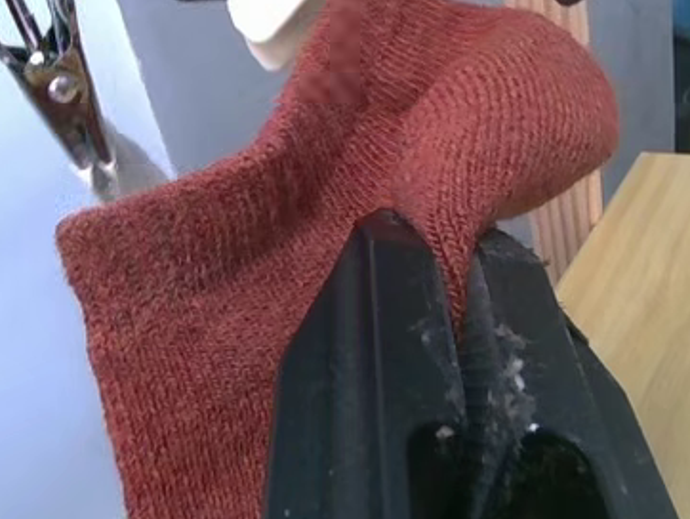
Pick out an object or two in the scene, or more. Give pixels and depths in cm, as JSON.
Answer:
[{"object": "fabric", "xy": [321, 214], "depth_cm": 10.4}]

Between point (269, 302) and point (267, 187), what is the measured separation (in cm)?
1.5

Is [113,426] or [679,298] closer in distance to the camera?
[113,426]

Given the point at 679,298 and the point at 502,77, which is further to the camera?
the point at 679,298

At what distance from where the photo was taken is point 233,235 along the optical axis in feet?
0.32

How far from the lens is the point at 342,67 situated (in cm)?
10.4

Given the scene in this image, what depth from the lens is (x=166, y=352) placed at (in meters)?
0.09

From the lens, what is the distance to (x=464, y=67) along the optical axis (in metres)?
0.10

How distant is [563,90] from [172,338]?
59mm

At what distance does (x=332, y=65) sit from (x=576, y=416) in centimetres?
6.0

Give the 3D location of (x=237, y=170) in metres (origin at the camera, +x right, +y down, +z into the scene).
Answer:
(-0.014, -0.011, 0.098)

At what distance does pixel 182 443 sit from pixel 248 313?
18mm

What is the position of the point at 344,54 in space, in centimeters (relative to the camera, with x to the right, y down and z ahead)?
(0.0, -2.9, 10.4)

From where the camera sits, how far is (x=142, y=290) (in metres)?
0.09

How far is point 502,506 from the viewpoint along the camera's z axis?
6.4cm

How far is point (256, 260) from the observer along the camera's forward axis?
3.94 inches

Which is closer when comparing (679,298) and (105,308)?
(105,308)

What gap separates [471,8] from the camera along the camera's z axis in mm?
108
